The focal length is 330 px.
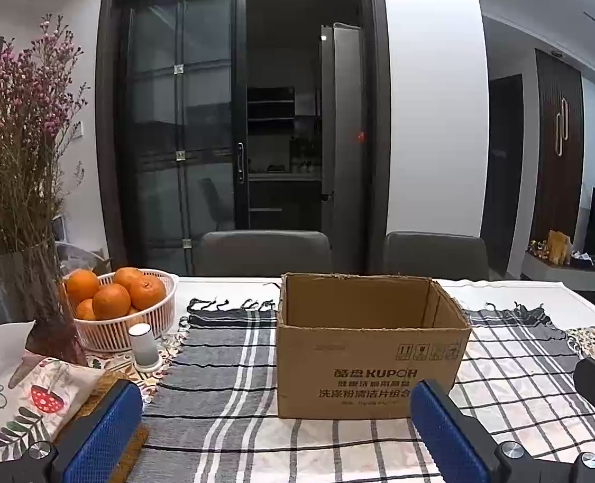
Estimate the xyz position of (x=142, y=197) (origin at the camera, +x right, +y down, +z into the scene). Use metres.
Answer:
(-0.889, -0.277, 1.732)

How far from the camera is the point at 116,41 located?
55.93 inches

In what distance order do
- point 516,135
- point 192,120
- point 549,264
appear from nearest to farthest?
point 192,120 → point 549,264 → point 516,135

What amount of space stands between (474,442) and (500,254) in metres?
3.62

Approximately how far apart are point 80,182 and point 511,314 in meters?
2.03

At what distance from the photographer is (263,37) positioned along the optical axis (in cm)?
305.0

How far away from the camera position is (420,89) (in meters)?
1.48

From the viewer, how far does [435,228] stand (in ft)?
5.50

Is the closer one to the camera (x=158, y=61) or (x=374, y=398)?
(x=374, y=398)

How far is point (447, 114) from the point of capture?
4.954ft

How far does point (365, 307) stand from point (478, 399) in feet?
0.79

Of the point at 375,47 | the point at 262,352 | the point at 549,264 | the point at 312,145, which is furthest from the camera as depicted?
the point at 312,145

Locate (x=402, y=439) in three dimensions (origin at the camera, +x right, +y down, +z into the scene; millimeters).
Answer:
(140, 247, 343)

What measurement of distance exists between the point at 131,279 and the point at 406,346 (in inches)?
19.26

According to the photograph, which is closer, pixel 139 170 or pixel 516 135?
pixel 139 170

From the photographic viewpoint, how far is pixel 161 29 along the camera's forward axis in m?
1.46

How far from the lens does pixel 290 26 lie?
2999 mm

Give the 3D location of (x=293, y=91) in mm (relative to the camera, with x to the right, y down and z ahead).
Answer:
(-18, -1706, 3413)

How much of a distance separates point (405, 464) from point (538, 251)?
2.90 meters

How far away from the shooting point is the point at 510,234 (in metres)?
2.83

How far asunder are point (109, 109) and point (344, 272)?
1713 millimetres

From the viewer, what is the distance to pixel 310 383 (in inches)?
14.25

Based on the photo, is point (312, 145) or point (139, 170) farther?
point (312, 145)
